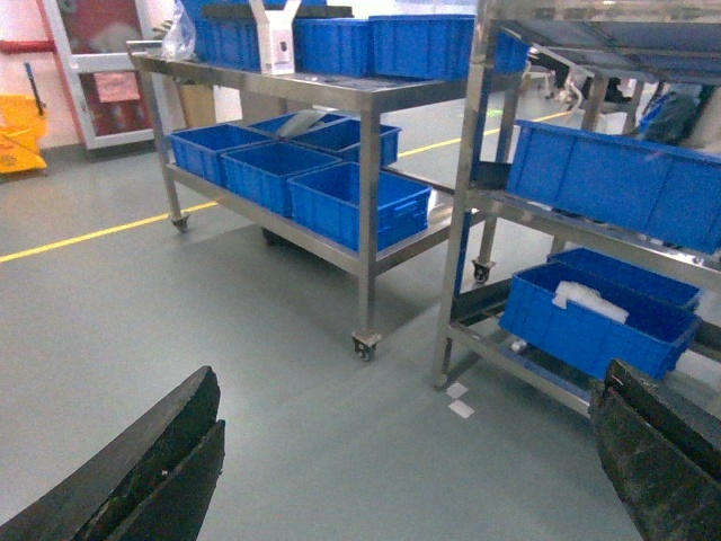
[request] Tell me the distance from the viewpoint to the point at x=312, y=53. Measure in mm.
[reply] 1633 millimeters.
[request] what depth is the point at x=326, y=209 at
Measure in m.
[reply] 1.525 meters.
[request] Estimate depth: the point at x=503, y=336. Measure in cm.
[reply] 160.1 centimeters.
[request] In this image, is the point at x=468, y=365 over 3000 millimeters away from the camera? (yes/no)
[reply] No.
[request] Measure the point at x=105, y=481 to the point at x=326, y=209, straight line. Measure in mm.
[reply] 1484 millimeters.
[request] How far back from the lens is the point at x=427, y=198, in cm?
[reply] 155.0 centimeters.
